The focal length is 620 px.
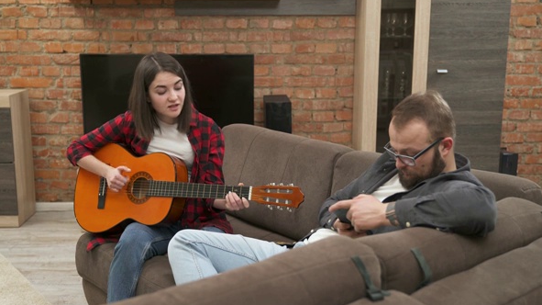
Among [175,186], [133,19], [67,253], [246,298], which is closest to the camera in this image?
[246,298]

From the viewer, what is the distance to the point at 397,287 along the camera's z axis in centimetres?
139

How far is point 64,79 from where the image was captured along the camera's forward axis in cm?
444

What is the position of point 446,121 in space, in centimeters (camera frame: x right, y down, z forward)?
(51, -9, 180)

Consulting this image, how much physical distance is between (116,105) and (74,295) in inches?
64.6

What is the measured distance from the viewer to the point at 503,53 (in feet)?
14.2

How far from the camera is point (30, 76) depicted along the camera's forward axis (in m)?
4.43

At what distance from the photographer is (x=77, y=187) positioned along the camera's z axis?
257 centimetres

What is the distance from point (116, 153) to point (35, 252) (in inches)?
62.0

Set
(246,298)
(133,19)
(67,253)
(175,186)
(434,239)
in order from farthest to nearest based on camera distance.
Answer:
1. (133,19)
2. (67,253)
3. (175,186)
4. (434,239)
5. (246,298)

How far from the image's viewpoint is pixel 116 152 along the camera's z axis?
2525 mm

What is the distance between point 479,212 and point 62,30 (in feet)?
11.8

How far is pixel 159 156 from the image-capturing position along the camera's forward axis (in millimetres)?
2446

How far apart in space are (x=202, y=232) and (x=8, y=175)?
2.57 meters

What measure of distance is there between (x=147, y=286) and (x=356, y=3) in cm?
293

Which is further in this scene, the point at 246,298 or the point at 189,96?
the point at 189,96

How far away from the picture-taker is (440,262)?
148 cm

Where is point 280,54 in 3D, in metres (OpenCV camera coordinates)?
(0.07, -0.72, 4.51)

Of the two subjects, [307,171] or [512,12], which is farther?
[512,12]

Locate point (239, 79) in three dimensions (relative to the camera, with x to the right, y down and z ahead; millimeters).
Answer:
(-222, -519, 4384)

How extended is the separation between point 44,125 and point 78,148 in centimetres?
216

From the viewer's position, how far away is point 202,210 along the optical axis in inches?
98.7

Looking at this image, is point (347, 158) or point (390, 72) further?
point (390, 72)
